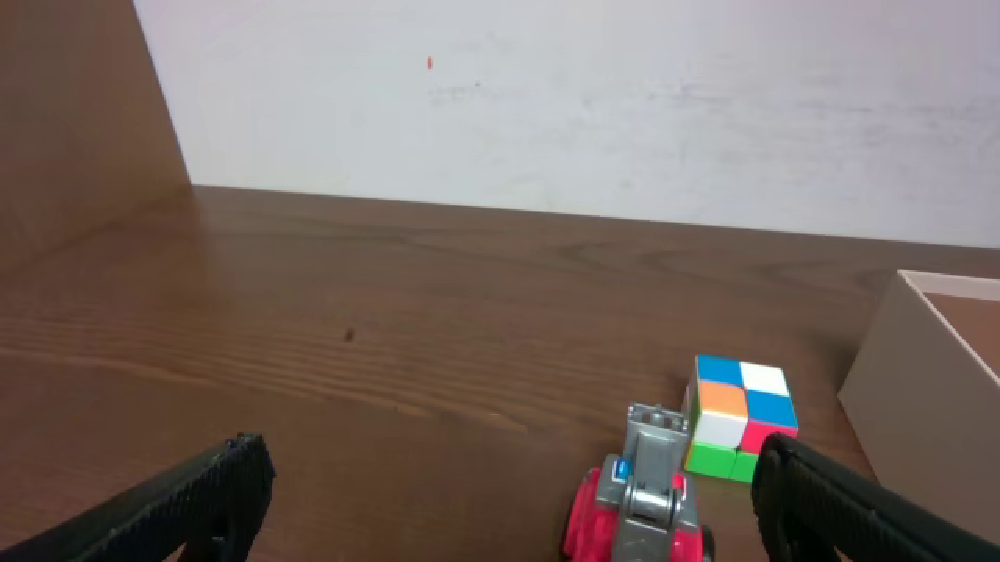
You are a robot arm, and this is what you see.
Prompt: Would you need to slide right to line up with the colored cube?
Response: Yes

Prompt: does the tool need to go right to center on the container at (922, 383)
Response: Yes

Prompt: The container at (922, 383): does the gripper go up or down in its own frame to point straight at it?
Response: Down

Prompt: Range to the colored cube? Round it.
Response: About 27 centimeters

